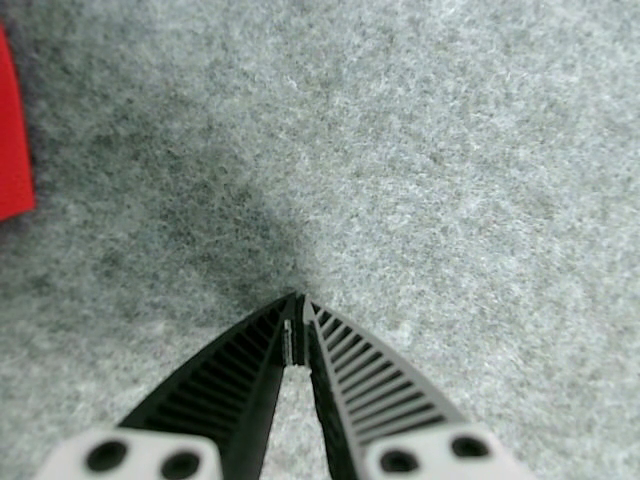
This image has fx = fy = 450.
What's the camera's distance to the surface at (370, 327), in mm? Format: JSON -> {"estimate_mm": 129}
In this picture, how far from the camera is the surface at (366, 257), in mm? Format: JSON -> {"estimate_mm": 127}
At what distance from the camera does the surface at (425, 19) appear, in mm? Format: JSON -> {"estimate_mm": 124}
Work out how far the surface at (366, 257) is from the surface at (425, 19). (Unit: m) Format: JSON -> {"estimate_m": 0.067}
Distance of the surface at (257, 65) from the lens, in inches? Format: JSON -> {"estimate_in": 4.6}
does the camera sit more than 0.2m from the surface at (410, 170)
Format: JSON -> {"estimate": false}
